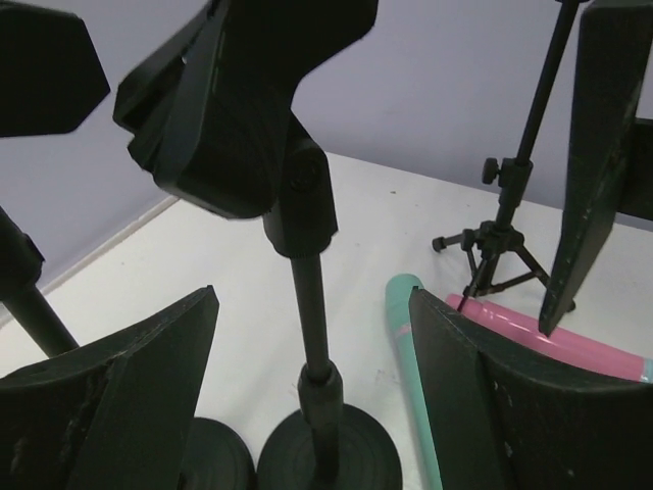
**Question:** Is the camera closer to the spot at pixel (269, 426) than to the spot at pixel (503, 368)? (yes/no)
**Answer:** No

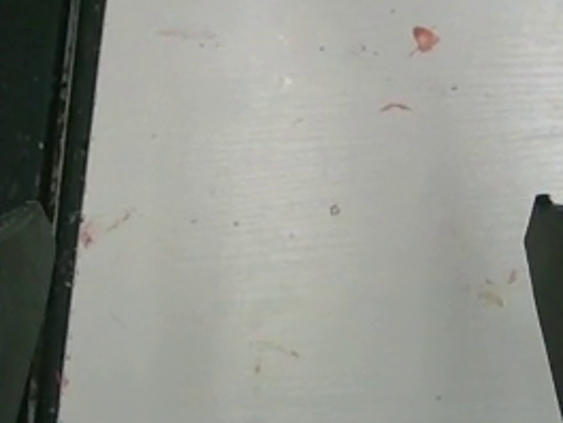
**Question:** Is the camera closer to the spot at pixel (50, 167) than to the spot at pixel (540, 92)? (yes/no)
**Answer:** No

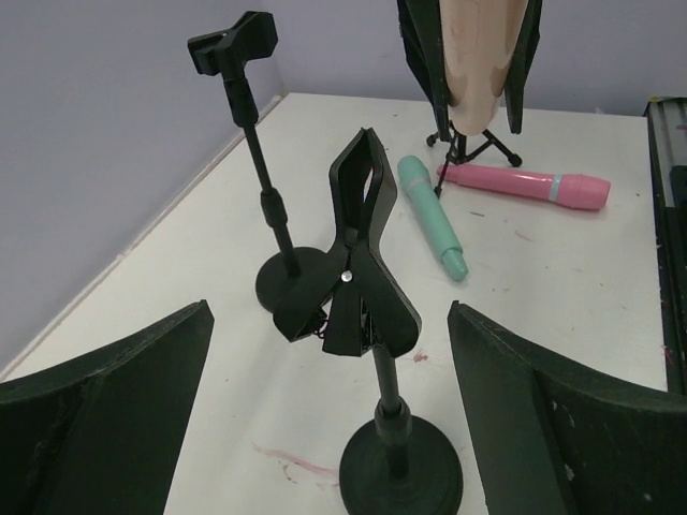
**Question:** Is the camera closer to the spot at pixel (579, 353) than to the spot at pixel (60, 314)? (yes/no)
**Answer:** Yes

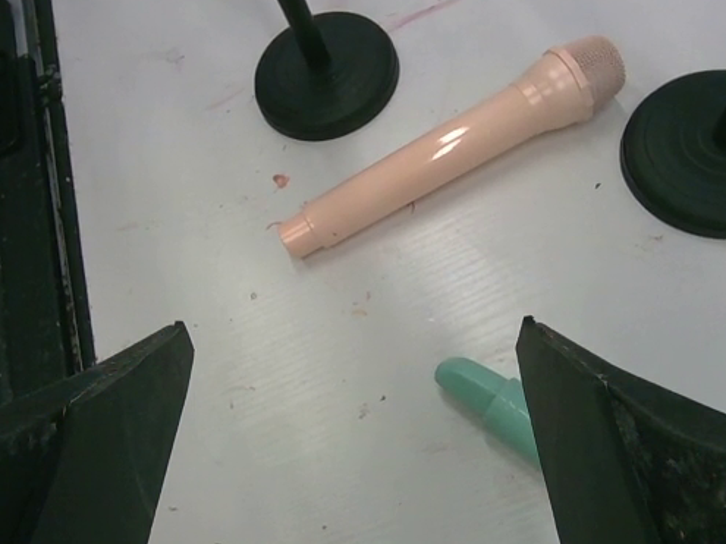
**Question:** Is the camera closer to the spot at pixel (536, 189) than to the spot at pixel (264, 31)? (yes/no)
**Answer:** Yes

